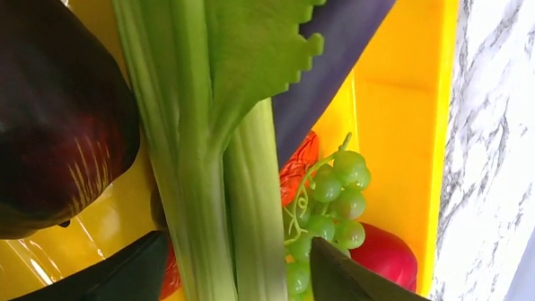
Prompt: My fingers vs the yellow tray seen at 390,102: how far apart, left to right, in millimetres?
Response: right by 89 millimetres

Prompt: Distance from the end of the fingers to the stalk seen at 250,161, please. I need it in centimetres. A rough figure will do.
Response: around 4 centimetres

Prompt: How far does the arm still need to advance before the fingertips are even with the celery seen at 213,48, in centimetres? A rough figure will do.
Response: around 3 centimetres

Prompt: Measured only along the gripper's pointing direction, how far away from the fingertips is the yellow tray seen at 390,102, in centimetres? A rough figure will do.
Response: around 9 centimetres

